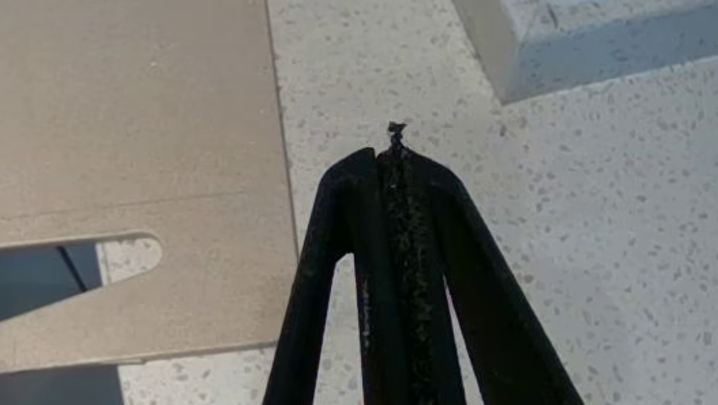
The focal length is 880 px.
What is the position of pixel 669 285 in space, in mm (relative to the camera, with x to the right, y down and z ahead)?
(111, 30, 319)

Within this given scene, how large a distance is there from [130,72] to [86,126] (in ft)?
0.10

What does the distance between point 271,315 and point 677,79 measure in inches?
7.52

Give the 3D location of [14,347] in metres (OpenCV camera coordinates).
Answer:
(-0.121, 0.051, 0.297)

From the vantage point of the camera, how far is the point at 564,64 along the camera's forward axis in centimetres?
33.9

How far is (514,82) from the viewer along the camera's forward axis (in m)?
0.34

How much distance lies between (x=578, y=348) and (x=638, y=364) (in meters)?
0.02

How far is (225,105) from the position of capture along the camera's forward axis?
0.34 meters

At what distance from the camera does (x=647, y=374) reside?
0.30 meters

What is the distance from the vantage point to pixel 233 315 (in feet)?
1.00

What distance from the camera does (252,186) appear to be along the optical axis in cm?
32.5

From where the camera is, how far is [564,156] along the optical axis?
0.34 m

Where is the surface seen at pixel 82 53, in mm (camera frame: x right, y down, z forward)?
(-113, -61, 349)

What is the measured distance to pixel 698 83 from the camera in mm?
360

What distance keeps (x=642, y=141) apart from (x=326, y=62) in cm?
12.8

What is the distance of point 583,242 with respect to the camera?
32.4 cm

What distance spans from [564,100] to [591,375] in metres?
0.11
